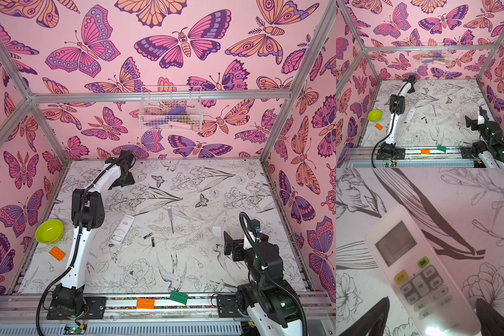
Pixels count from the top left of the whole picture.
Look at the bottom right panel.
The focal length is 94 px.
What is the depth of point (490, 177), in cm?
9.1
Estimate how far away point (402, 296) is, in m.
0.091
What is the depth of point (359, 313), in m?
0.122
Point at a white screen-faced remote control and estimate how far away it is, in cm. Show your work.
Position in the image: (419, 269)
Edges: (396, 296), (444, 265)
Size in pixels = √((444 − 396)² + (296 − 265)²) = 57 px
True size ≈ 5.4 cm
Depth = focal length × true size / size in pixels = 94 × 5.4 / 57 = 8.9 cm
